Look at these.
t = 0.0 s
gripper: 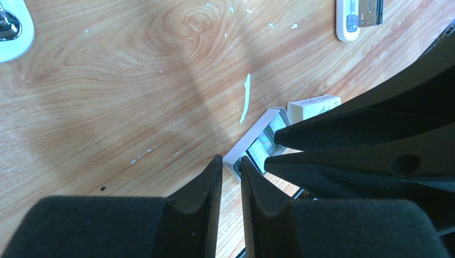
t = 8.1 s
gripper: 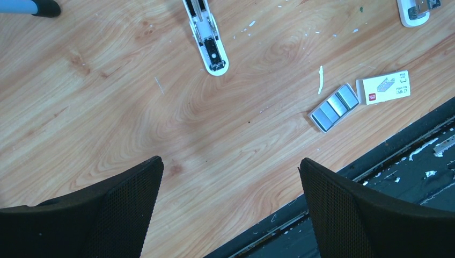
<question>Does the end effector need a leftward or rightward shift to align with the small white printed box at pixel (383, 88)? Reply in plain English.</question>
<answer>Right, as far as I can tell.</answer>
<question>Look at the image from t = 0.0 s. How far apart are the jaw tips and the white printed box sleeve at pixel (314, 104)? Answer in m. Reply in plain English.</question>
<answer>It's 0.084 m.</answer>
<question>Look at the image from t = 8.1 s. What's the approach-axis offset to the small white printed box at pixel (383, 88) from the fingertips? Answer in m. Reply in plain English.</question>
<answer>Something like 0.132 m.</answer>
